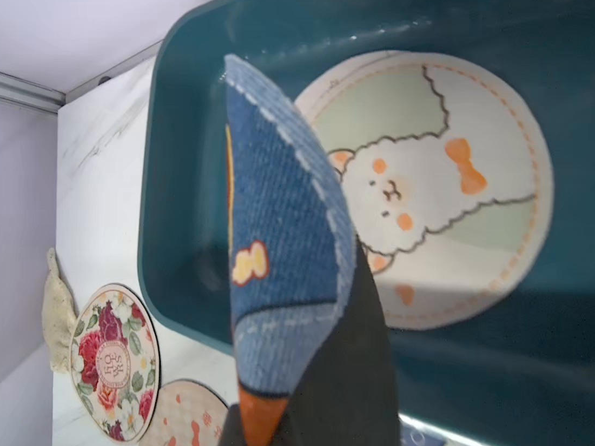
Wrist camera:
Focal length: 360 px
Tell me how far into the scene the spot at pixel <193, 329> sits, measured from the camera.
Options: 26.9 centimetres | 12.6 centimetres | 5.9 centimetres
26.9 centimetres
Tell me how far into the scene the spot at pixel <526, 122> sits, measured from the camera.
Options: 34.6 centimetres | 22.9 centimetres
22.9 centimetres
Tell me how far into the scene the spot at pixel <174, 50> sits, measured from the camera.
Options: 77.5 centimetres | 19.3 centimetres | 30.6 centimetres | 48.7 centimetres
30.6 centimetres
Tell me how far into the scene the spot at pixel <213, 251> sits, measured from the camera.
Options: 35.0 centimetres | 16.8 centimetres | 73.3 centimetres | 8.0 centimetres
35.0 centimetres
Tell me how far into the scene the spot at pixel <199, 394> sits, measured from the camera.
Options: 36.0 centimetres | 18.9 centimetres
36.0 centimetres
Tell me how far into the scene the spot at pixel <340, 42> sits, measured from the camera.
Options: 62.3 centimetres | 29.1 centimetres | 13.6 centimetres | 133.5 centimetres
29.1 centimetres
